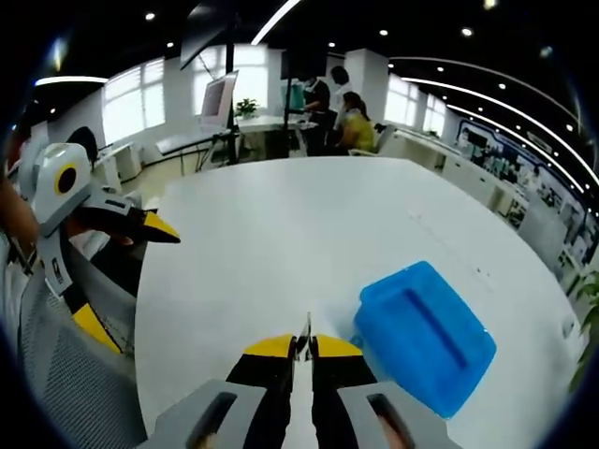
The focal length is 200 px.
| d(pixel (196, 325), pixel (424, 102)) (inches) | 240.2 |
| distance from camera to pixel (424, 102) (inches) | 141.3 |
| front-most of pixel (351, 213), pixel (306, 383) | pixel (306, 383) |
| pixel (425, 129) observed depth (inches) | 160.0 |
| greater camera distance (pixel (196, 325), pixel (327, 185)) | pixel (327, 185) |
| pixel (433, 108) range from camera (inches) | 143.5 |
